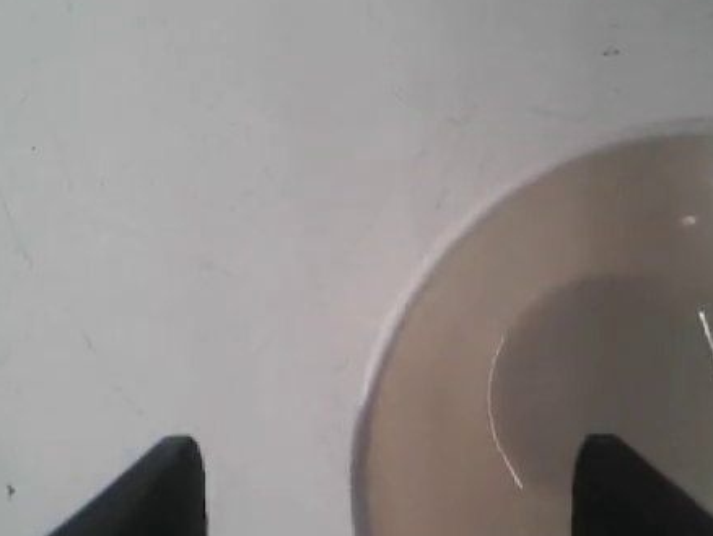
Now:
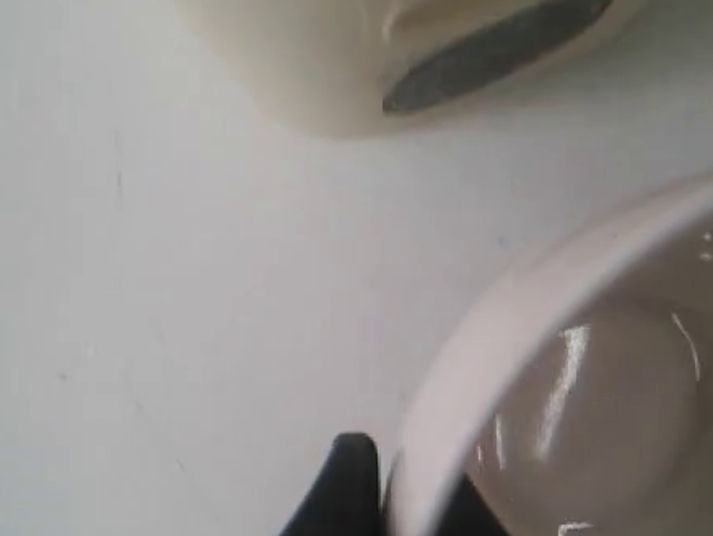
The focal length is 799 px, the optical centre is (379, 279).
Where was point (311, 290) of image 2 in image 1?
[306, 97]
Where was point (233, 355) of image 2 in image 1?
[180, 186]
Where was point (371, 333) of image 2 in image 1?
[392, 172]
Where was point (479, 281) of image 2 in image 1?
[563, 107]
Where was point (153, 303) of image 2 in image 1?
[55, 91]
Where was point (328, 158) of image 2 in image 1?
out of view
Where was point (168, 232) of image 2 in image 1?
out of view
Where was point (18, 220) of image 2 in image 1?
out of view
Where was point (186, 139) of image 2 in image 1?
out of view
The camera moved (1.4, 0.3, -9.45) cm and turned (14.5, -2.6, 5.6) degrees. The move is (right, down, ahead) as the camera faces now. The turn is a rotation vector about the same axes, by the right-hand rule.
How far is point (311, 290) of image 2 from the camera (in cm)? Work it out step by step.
Same point in image 1: (306, 97)
Lens distortion: small
Corrected for the turn = (306, 97) rotated by (-14.5, 2.6, -5.6) degrees = (337, 308)
Parallax in x = 337 - 311 = 26 px
Pixels from centre = 337 - 379 = -42 px
Depth = (focal length * move right - pixels from centre * move ahead) / parallax = (799 * 1.4 - (-42) * (-9.45)) / 26 = (1118.6 - 396.9) / 26 = 721.7 / 26 = 27.8 cm
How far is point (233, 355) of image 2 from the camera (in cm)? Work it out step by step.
Same point in image 1: (180, 186)
Lens distortion: small
Corrected for the turn = (180, 186) rotated by (-14.5, 2.6, -5.6) degrees = (219, 407)
Parallax in y = 407 - 355 = 52 px
Pixels from centre = 407 - 279 = 128 px
Depth = (focal length * move down - pixels from centre * move ahead) / parallax = (799 * 0.3 - 128 * (-9.45)) / 52 = (239.7 - (-1209.6)) / 52 = 1449.3 / 52 = 27.9 cm
